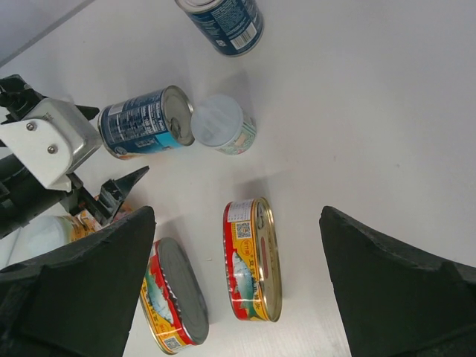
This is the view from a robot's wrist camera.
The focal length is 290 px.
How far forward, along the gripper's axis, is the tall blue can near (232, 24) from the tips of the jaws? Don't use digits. two hundred ninety-five millimetres
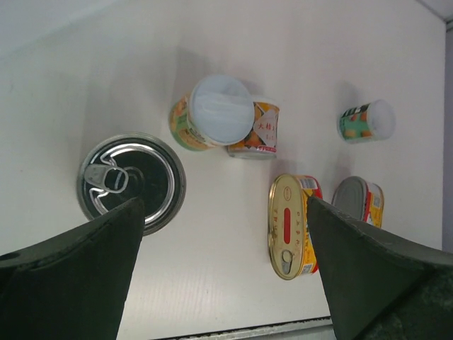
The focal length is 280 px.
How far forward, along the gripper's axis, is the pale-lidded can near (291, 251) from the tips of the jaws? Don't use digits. seventy millimetres
